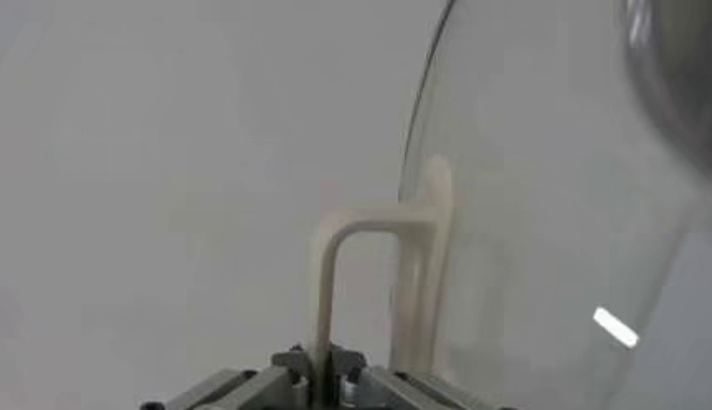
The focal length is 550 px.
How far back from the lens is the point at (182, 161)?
roughly 518 millimeters
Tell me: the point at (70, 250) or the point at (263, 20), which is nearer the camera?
the point at (263, 20)
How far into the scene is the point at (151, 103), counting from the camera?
roughly 494 millimeters
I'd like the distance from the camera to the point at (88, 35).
roughly 467 millimeters
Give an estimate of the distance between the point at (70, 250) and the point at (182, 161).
roughly 165 millimeters
